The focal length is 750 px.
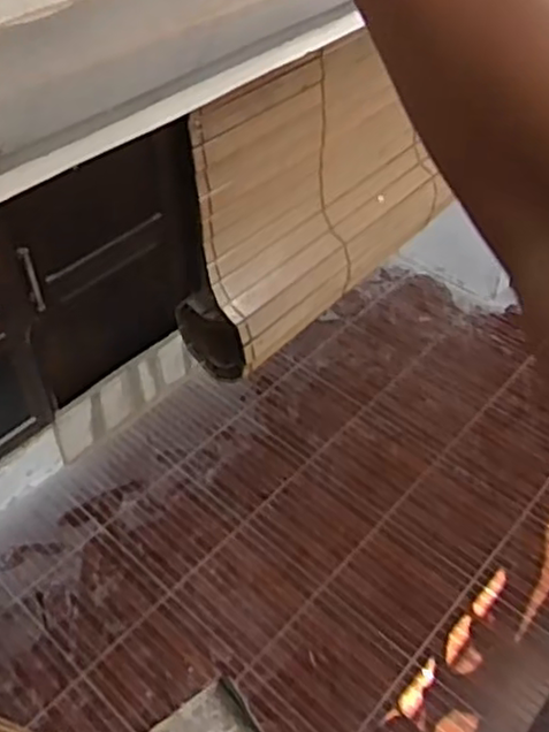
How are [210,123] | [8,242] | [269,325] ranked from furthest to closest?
[8,242], [269,325], [210,123]

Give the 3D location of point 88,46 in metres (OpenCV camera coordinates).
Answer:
(-0.109, -0.186, 0.420)

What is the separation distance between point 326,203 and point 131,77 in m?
0.463

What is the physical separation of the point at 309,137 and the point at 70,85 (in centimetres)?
43.3

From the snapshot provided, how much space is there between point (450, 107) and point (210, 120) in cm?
43.7

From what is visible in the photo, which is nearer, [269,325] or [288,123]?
[288,123]

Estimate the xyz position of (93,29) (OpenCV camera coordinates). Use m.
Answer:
(-0.106, -0.198, 0.422)

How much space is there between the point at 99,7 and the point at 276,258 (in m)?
0.457

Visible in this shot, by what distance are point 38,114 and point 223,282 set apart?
15.75 inches

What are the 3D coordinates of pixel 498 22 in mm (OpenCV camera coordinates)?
(78, -120, 254)

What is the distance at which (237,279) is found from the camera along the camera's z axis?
820 mm

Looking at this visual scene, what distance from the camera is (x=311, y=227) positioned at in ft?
2.929

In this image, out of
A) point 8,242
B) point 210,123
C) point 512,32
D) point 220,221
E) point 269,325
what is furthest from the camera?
point 8,242

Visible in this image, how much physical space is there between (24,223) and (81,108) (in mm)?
2518

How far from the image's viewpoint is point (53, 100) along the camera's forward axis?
16.56 inches

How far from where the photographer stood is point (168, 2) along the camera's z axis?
0.455 metres

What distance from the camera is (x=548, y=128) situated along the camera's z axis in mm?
254

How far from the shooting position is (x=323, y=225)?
2.965 ft

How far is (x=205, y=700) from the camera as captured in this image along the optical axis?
2.389 ft

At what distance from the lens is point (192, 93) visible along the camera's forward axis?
0.519 metres

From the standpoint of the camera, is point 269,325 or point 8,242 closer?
point 269,325

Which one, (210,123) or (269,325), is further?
(269,325)

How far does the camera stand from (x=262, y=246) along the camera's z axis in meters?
0.837
